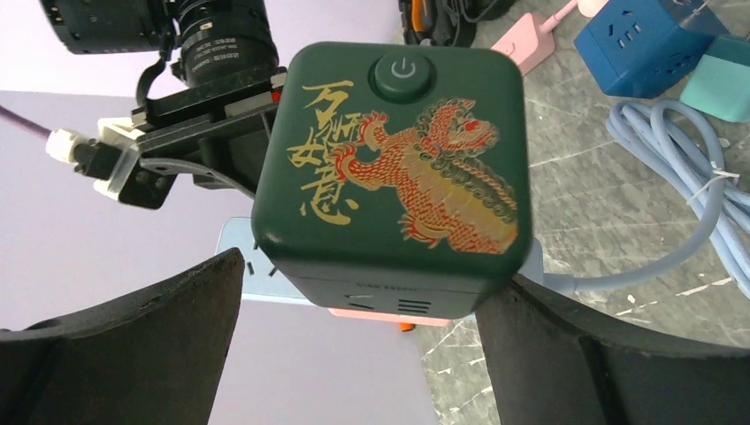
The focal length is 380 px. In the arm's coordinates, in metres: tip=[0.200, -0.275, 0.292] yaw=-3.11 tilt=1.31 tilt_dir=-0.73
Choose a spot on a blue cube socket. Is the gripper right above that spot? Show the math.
Blue cube socket: pixel (644, 40)
Spot straight below the gripper: right of the image
Gap right in the image ≈ -0.054 m
Gap up in the image ≈ 0.120 m
Image right, in the arm's axes = (cos(yaw), sin(yaw)) = (cos(-3.11), sin(-3.11)) = (-1.000, -0.032)
Image up, in the arm's axes = (-sin(yaw), cos(yaw)) = (0.032, -1.000)
Move = gap right × image right + gap up × image up = -0.054 × (-1.000, -0.032) + 0.120 × (0.032, -1.000) = (0.058, -0.118) m
Target = tip + move = (0.200, -0.275) + (0.058, -0.118) = (0.258, -0.393) m
Length of the move = √(0.058² + (-0.118)²) = 0.131 m
Lined up (within 0.02 m)? 0.131 ≥ 0.02, so no
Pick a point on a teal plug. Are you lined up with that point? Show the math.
Teal plug: pixel (717, 88)
Spot straight below the gripper: right of the image
Gap right in the image ≈ -0.025 m
Gap up in the image ≈ 0.086 m
Image right, in the arm's axes = (cos(yaw), sin(yaw)) = (cos(-3.11), sin(-3.11)) = (-1.000, -0.032)
Image up, in the arm's axes = (-sin(yaw), cos(yaw)) = (0.032, -1.000)
Move = gap right × image right + gap up × image up = -0.025 × (-1.000, -0.032) + 0.086 × (0.032, -1.000) = (0.028, -0.085) m
Target = tip + move = (0.200, -0.275) + (0.028, -0.085) = (0.228, -0.360) m
Length of the move = √(0.028² + (-0.085)²) = 0.089 m
Lined up (within 0.02 m)? 0.089 ≥ 0.02, so no
